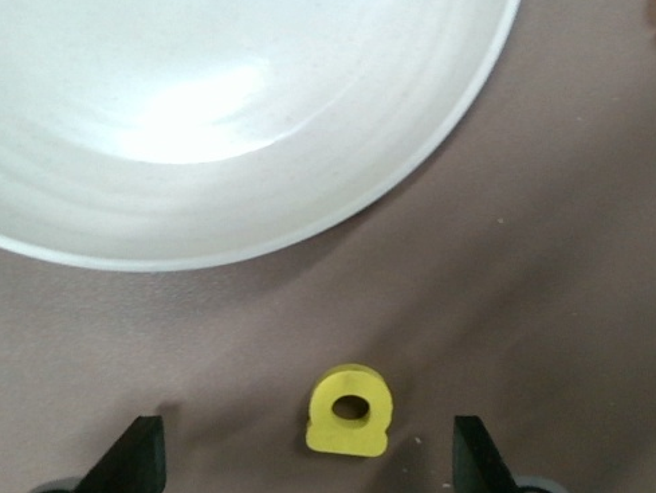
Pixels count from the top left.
Question: i need the depth for the spot at pixel (30, 349)
Tell me briefly.
Answer: Close to 15.7 cm.

Question: Depth reading at the spot at pixel (558, 85)? Tell me briefly.
Answer: Depth: 16.4 cm.

Question: I want to know how far the spot at pixel (156, 183) is from the camera. Tell me briefly.
Answer: Close to 15.1 cm.

Question: What's the camera's distance to the spot at pixel (597, 480)? Tell me briefly.
Answer: 16.9 cm.

Question: Find the distance between the spot at pixel (297, 345) and the camera. Tell me briefly.
Answer: 16.2 cm.

